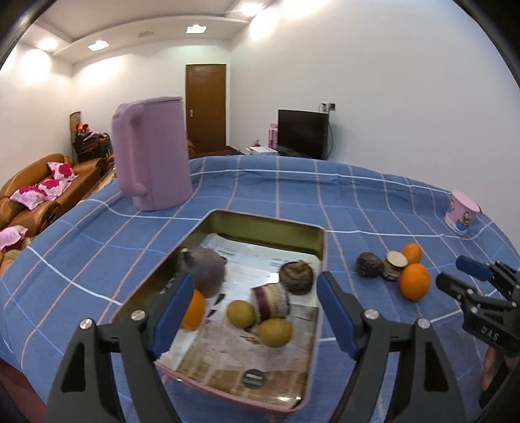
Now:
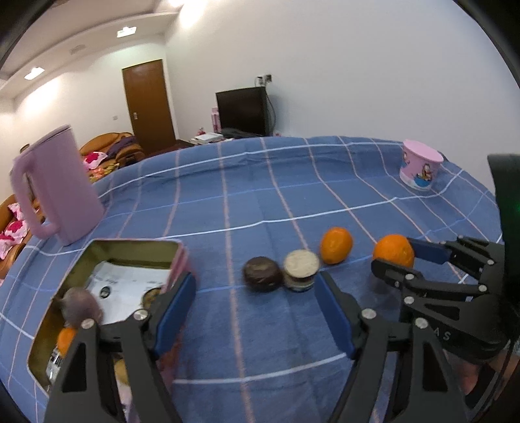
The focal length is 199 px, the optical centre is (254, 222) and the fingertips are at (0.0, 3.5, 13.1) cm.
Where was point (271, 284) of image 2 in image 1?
[378, 270]
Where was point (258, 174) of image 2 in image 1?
[344, 194]
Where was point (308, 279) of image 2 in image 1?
[401, 270]
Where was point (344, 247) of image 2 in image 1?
[418, 257]
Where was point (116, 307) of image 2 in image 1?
[239, 277]
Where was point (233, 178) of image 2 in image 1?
[325, 193]
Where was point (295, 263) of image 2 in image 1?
[394, 258]
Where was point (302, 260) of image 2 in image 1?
[398, 257]
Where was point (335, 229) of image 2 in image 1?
[413, 244]
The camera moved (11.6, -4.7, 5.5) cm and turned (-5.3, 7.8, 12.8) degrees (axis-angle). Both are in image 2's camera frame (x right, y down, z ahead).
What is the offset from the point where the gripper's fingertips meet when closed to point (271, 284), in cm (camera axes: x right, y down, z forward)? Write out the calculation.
Match in image 1: (378, 270)
Lens distortion: too large to triangulate
Depth ≈ 16.9 cm
Right of the camera ≈ 1.5 cm
Down from the camera ≈ 5.5 cm
From the fingertips = (right, down, depth) − fingertips = (1.5, 5.5, 16.9) − (0.0, 3.5, 13.1) = (1.5, 2.0, 3.8) cm
Between the fingers? no
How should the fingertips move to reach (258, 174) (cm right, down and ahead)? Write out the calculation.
Match in image 1: (344, 194)
Lens distortion: too large to triangulate
Depth ≈ 35.9 cm
Right of the camera ≈ 0.7 cm
Down from the camera ≈ -8.9 cm
From the fingertips = (right, down, depth) − fingertips = (0.7, -8.9, 35.9) − (0.0, 3.5, 13.1) = (0.7, -12.4, 22.8) cm
Between the fingers? no
